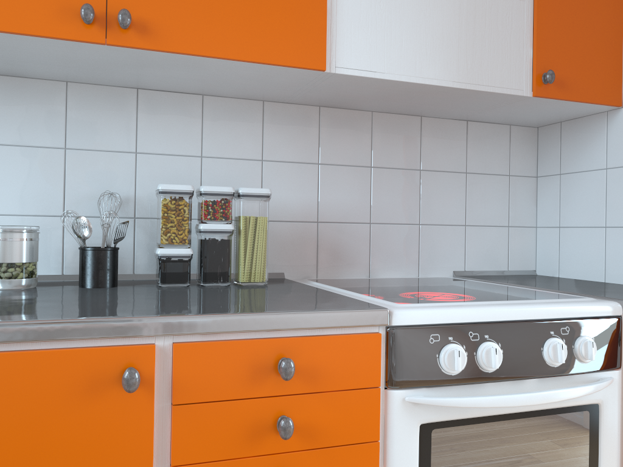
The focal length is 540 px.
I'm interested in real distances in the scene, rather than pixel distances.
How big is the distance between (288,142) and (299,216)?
24 centimetres

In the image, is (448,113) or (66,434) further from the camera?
(448,113)

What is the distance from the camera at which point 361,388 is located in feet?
3.40

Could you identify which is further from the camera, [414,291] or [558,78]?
[558,78]

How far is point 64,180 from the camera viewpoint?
148cm

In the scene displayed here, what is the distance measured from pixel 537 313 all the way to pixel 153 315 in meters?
0.81

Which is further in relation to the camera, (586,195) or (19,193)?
(586,195)

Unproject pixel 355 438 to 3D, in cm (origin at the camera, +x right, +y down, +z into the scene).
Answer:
(12, 40, 103)

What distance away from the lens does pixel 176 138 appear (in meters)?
1.58

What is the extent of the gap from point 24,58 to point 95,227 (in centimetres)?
47

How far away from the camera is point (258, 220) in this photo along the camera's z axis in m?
1.44

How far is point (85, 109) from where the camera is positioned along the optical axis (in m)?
1.50

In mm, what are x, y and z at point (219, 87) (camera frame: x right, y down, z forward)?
(-213, -395, 1525)

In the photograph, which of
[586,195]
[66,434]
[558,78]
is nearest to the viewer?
[66,434]

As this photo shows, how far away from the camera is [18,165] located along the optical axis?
4.74 ft

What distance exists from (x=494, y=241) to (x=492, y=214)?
0.32ft

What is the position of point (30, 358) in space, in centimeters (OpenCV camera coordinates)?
(-42, 21, 85)

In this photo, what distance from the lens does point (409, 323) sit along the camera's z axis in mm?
1067

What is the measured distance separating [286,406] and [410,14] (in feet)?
3.45

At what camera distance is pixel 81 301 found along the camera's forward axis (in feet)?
3.50

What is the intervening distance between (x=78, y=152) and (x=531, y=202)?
61.6 inches

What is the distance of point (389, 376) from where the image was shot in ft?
3.47

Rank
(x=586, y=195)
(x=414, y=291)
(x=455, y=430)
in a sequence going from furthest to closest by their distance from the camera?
(x=586, y=195)
(x=414, y=291)
(x=455, y=430)
